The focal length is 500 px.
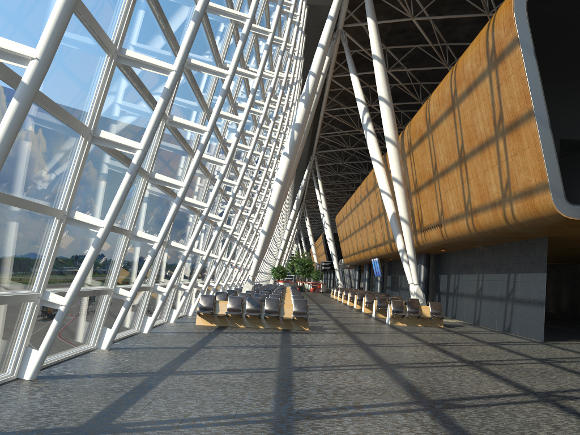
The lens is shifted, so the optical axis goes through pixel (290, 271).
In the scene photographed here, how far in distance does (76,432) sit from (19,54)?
3189mm

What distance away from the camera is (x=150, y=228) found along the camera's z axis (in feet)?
34.8

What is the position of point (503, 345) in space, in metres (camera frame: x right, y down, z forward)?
(5.55, 1.91, 13.01)

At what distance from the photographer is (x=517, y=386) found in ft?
25.0

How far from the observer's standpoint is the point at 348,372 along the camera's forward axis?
26.6 feet

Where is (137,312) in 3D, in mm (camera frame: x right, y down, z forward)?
(-3533, 958, 11600)

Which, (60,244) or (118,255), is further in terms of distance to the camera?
(118,255)

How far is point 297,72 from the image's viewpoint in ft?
74.8

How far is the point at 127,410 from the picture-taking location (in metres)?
5.29

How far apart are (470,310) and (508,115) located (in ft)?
32.9

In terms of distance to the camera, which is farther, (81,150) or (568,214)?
(568,214)

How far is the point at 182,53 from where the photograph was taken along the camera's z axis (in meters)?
6.52

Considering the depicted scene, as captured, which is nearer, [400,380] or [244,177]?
[400,380]

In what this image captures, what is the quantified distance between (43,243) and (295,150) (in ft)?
51.7

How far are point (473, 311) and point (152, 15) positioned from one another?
54.1 ft

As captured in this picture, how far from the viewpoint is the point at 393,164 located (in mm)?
21067

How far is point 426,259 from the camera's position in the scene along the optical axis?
25.3 m

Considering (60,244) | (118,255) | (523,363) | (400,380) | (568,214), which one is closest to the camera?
(60,244)

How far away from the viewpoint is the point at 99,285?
8.67 m

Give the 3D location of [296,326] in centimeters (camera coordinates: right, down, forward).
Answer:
(19, 158, 1440)

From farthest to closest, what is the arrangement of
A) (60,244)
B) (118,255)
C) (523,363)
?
(523,363), (118,255), (60,244)

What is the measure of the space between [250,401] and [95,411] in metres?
1.72

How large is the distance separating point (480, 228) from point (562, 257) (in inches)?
437
